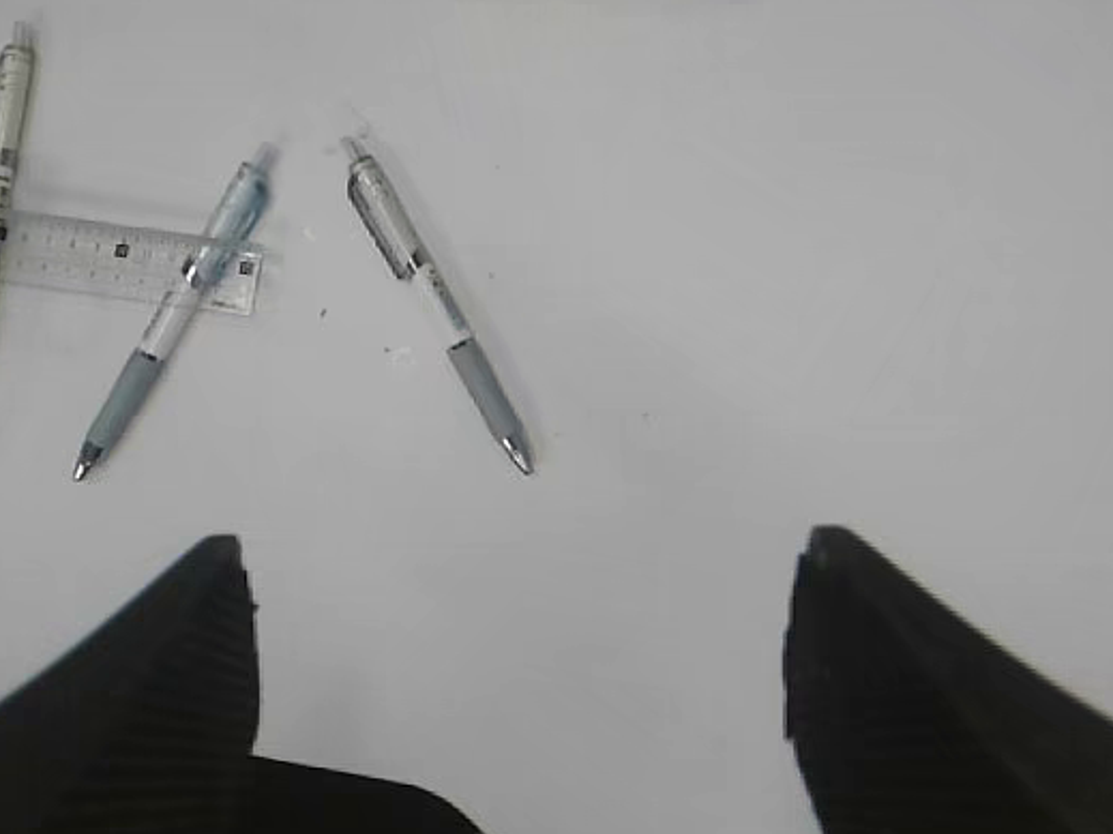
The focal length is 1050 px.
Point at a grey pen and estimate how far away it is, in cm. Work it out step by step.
Location: (376, 200)
Endpoints: (343, 145), (532, 468)
Span in pixels = √((532 − 343)² + (468 − 145)²) = 374 px
True span ≈ 14.9 cm
Distance = focal length × true span / span in pixels = 1050 × 14.9 / 374 = 41.8 cm
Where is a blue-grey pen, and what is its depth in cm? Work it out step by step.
Location: (243, 204)
Endpoints: (82, 480), (274, 150)
Span in pixels = √((274 − 82)² + (480 − 150)²) = 382 px
True span ≈ 15.0 cm
Distance = focal length × true span / span in pixels = 1050 × 15.0 / 382 = 41.2 cm
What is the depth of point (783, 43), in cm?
40.7
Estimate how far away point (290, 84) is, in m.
0.426
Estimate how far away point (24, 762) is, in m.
0.075
